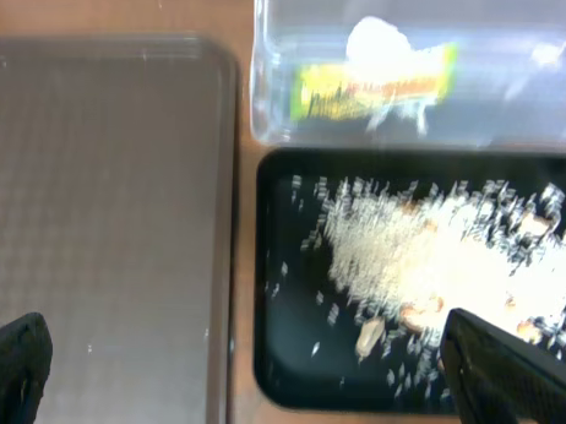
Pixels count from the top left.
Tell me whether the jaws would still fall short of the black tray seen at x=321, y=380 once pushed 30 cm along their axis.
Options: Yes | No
No

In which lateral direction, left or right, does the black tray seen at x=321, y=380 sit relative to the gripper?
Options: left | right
right

